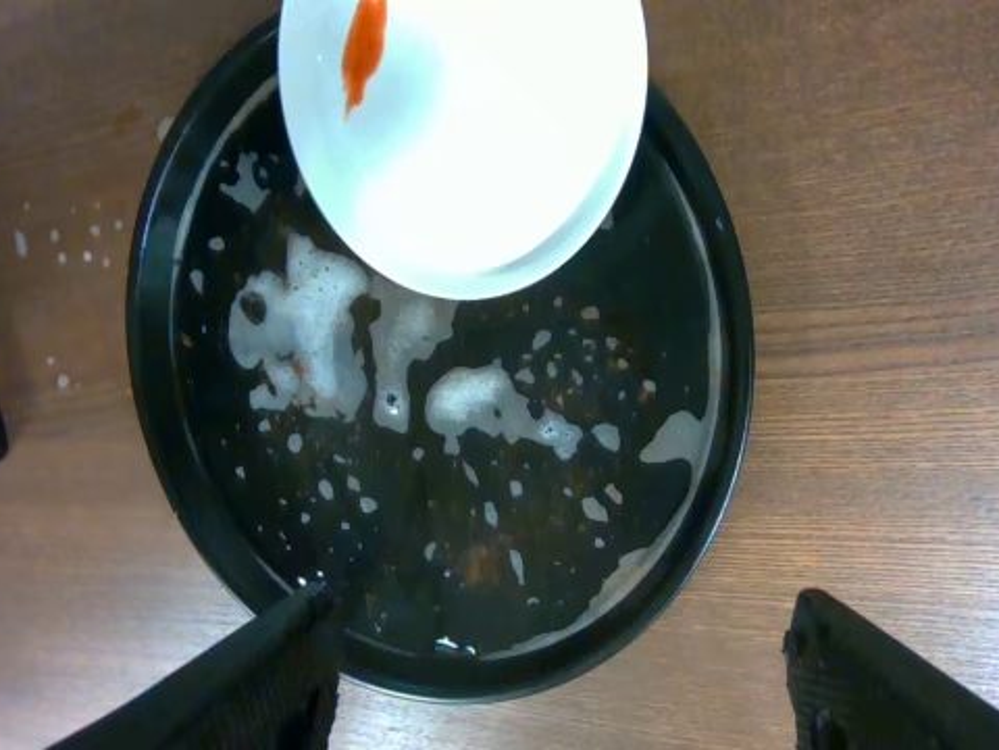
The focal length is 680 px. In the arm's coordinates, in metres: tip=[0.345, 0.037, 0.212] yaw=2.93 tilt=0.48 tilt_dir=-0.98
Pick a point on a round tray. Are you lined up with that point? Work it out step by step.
Round tray: pixel (735, 357)
Spot straight below the gripper: (731, 411)
Offset right in the picture ≈ 0.001 m
Offset up in the picture ≈ 0.023 m
Picture right, in the arm's axes = (cos(yaw), sin(yaw)) = (cos(2.93), sin(2.93)) = (-0.978, 0.210)
Picture up, in the arm's axes = (-sin(yaw), cos(yaw)) = (-0.210, -0.978)
Move = offset right · picture right + offset up · picture up = 0.001 · (-0.978, 0.210) + 0.023 · (-0.210, -0.978) = (-0.006, -0.022) m
Target = tip + move = (0.345, 0.037) + (-0.006, -0.022) = (0.339, 0.015) m
Distance to move = √((-0.006)² + (-0.022)²) = 0.023 m
Lined up (within 0.02 m)? 0.023 ≥ 0.02, so no
